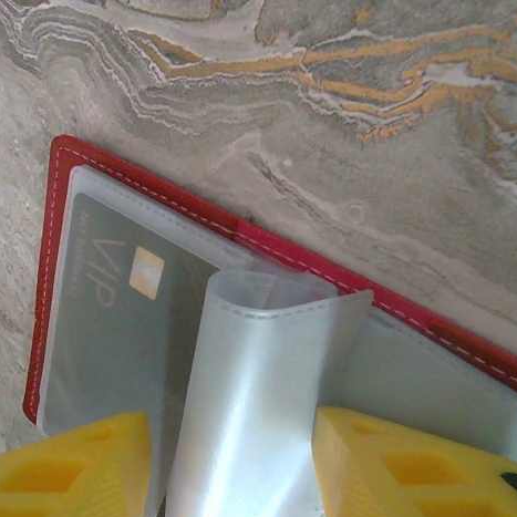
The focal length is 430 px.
- A tray lid slides in from the camera's right side. Which is hidden first: the plastic sleeve at pixel (255,378) or the VIP card at pixel (111,321)?
1. the plastic sleeve
2. the VIP card
- 1. the plastic sleeve
- In standard pixel coordinates, does the VIP card at pixel (111,321) have a smaller x-coordinate than the plastic sleeve at pixel (255,378)?
1. yes
2. no
- 1. yes
